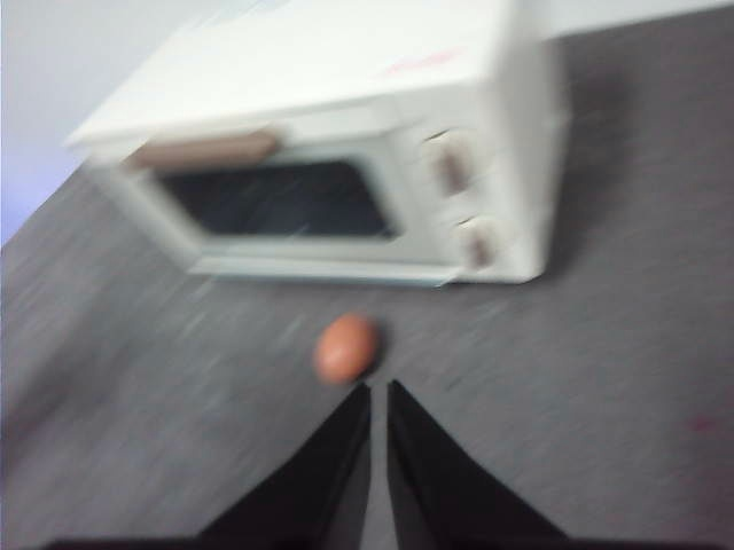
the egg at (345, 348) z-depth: 400 mm
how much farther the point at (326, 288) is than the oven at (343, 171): 134 mm
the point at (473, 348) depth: 405 mm
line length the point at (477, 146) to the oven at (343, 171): 106 mm
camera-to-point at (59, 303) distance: 651 mm
